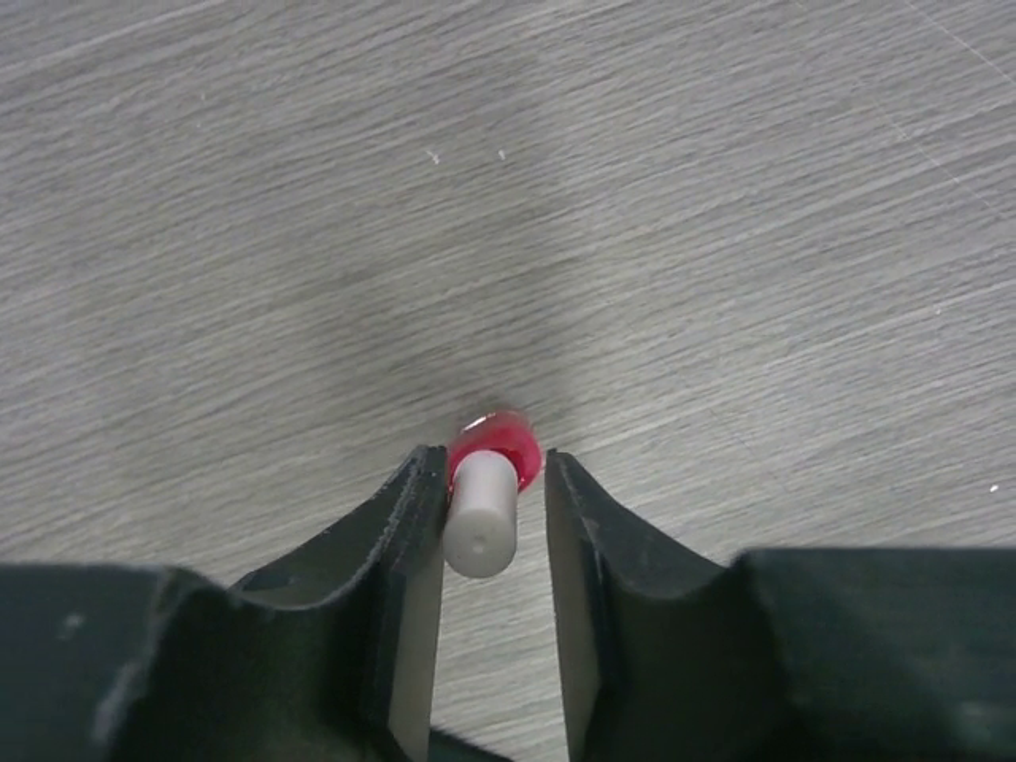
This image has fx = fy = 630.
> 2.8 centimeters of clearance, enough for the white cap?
yep
